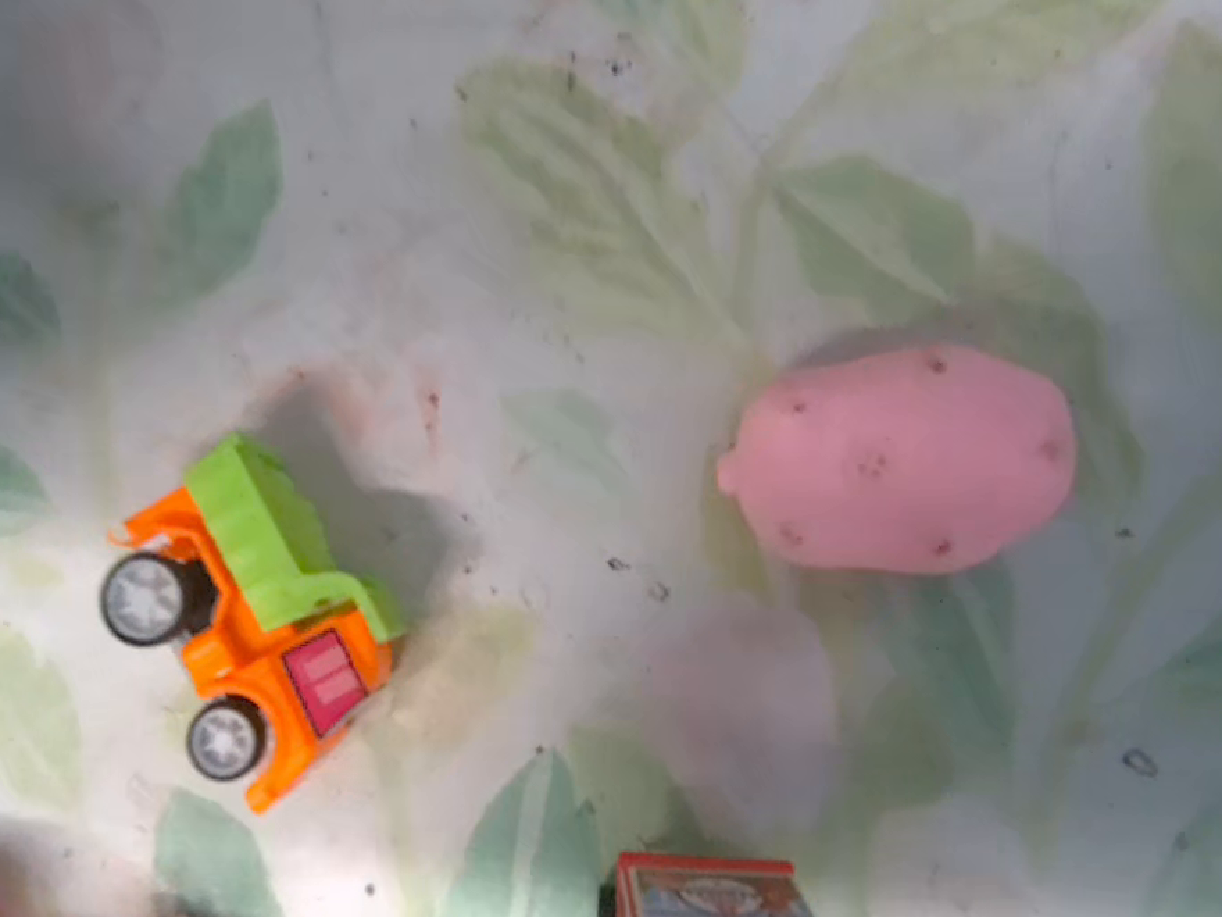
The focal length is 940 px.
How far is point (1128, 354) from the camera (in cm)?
15.5
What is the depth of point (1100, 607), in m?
0.16
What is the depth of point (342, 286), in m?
0.16
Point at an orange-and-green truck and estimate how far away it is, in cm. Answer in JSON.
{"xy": [225, 581], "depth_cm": 14.0}
